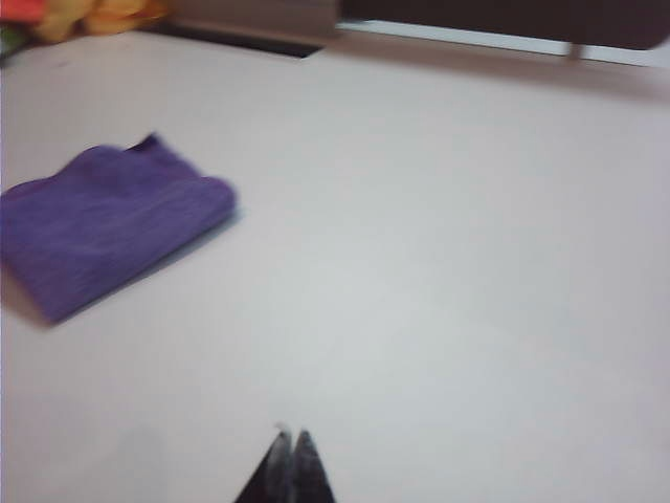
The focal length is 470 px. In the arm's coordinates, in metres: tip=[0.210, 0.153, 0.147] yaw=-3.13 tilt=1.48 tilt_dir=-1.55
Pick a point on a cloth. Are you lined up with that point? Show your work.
Cloth: pixel (99, 224)
Where the gripper would land if lowered straight down: below the image
Offset right in the image ~ -0.176 m
Offset up in the image ~ 0.232 m
Image right, in the arm's axes = (cos(yaw), sin(yaw)) = (cos(-3.13), sin(-3.13)) = (-1.000, -0.012)
Image up, in the arm's axes = (-sin(yaw), cos(yaw)) = (0.012, -1.000)
Move = offset right * image right + offset up * image up = -0.176 * (-1.000, -0.012) + 0.232 * (0.012, -1.000) = (0.179, -0.230) m
New position = tip + move = (0.210, 0.153) + (0.179, -0.230) = (0.389, -0.077) m
Length of the move = sqrt(0.179**2 + (-0.230)**2) = 0.291 m
Lined up (within 0.02 m)? 0.291 >= 0.02, so no
